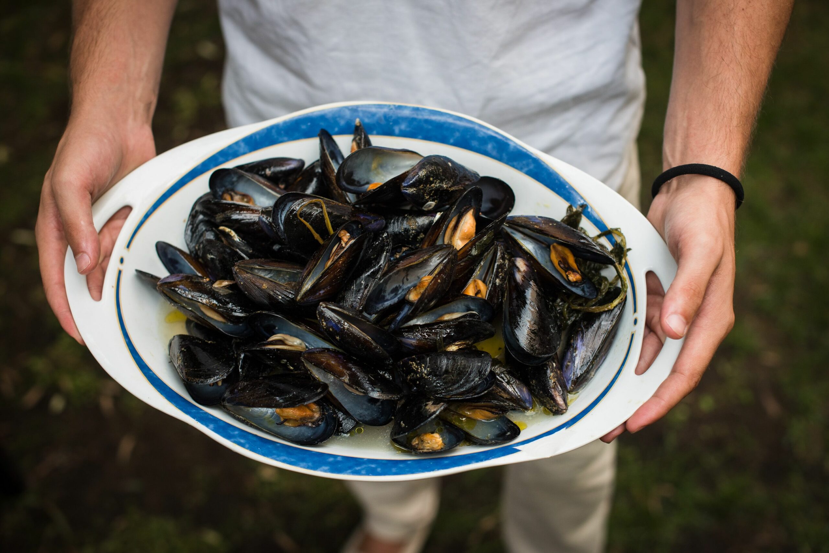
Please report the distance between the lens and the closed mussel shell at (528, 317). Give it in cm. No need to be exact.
The depth is 47cm.
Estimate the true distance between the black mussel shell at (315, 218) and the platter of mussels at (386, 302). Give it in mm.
Roughly 75mm in a straight line.
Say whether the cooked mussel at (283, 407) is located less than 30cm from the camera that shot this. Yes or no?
no
